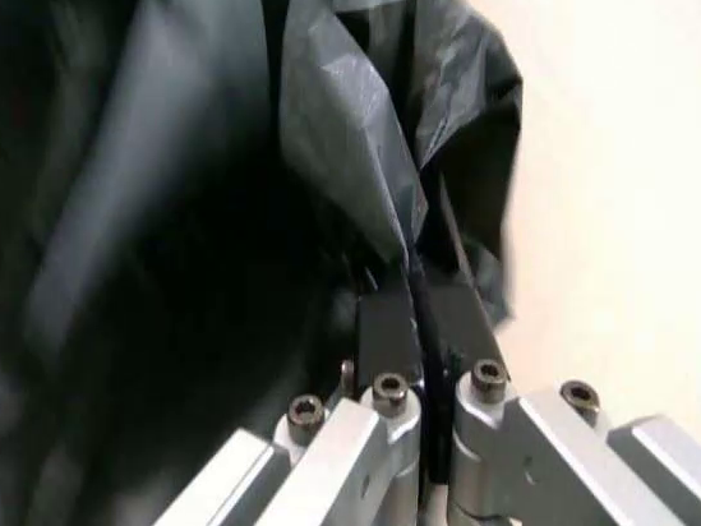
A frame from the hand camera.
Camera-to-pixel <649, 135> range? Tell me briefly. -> About 29.7 centimeters.
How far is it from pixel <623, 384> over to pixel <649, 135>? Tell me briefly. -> Looks like 14.0 centimeters.
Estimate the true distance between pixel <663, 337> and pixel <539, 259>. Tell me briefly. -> Estimated: 11.1 centimeters.
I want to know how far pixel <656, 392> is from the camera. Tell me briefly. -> Looks like 30.8 centimeters.
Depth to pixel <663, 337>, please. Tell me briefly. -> 30.6 centimeters, roughly.
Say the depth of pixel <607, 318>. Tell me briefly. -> Close to 30.3 centimeters.
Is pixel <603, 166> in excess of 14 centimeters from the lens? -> yes
